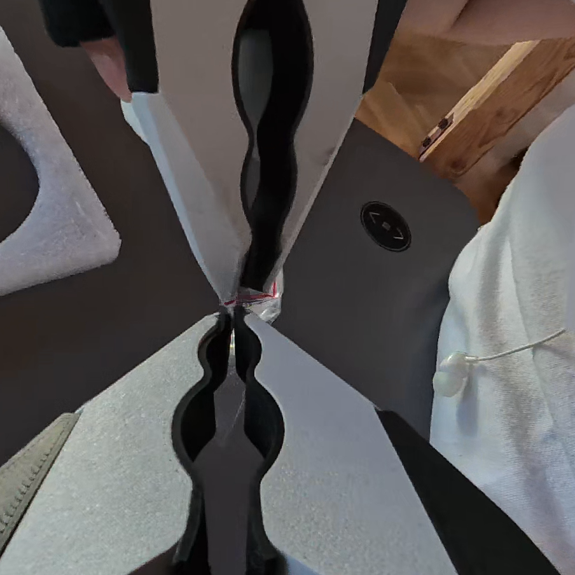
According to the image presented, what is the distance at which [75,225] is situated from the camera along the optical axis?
0.20m

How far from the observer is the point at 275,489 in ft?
0.25

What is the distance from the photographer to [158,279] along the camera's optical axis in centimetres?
21.9

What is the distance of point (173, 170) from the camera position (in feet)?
0.43

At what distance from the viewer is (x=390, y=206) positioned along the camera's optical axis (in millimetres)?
326

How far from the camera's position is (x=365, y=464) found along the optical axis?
0.271 ft

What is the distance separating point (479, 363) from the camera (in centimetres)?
22.7

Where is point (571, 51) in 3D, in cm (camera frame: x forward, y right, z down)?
(204.3, 95.4, -78.2)

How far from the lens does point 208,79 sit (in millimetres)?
124

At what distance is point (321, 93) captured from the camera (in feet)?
0.47
